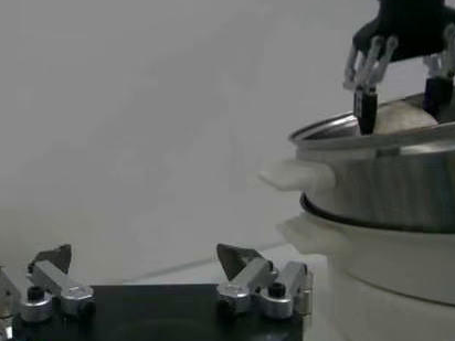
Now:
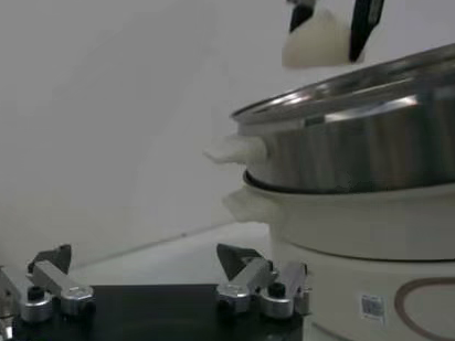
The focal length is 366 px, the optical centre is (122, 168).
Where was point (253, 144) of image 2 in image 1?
[320, 171]
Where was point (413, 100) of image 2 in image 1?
out of view
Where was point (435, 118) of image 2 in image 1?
out of view
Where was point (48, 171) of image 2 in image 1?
[87, 186]
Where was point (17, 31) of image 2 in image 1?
[62, 47]
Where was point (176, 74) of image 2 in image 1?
[220, 92]
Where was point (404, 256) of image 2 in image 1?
out of view
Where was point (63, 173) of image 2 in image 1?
[102, 189]
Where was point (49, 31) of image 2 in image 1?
[93, 47]
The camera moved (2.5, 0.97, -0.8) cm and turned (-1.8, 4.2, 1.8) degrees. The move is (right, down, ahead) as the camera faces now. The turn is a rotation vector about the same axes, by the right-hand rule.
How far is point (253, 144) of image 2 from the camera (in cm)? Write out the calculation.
Same point in image 1: (320, 171)
Lens distortion: small
Corrected for the turn = (320, 171) rotated by (1.8, -4.2, -1.8) degrees = (286, 154)
Shift in x = 286 - 253 = 33 px
Pixels from centre = 286 - 122 = 164 px
Depth = (focal length × move right - pixels from centre × move ahead) / shift = (366 × 2.5 - 164 × (-0.8)) / 33 = (915 - (-131.2)) / 33 = 1046.2 / 33 = 31.7 cm
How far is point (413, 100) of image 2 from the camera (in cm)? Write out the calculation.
Same point in image 1: out of view, so can't triangulate
Depth by eye ≈ 22.9 cm
